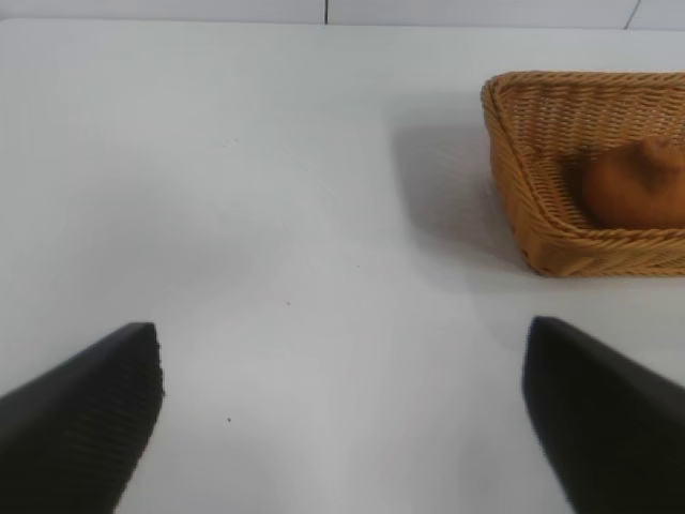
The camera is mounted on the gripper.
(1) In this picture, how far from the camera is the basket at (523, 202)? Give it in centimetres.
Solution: 40.4
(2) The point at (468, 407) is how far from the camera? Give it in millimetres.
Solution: 381
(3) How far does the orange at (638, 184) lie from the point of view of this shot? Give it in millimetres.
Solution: 436
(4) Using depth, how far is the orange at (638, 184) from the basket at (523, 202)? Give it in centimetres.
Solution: 10.6
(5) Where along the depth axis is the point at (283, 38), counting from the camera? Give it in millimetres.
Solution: 656
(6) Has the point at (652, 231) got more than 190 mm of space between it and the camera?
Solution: yep
